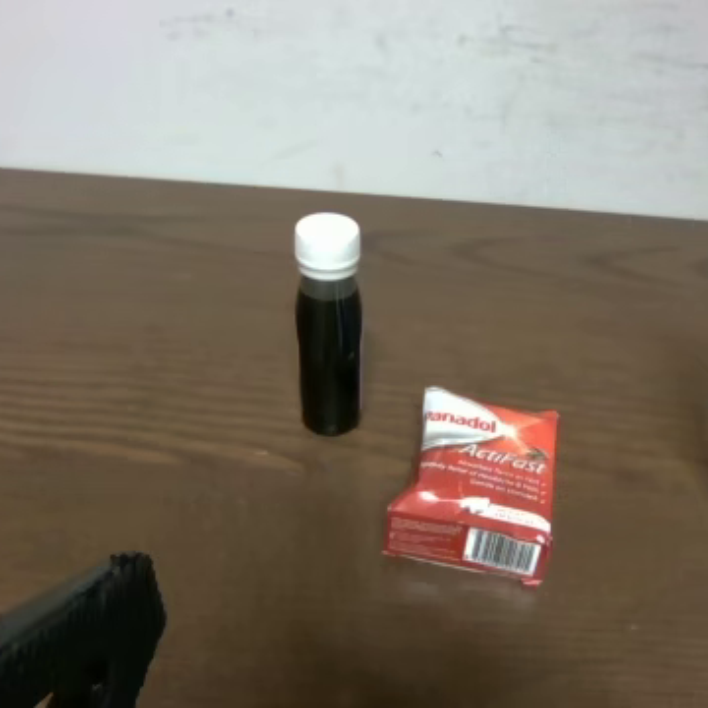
From the camera's perspective, does the white cap located at 327,233 sit right or left of the hand?
Left.
fingertips past the white cap located at 327,233 after moving the gripper 14 cm forward? Reply YES or NO.
NO.
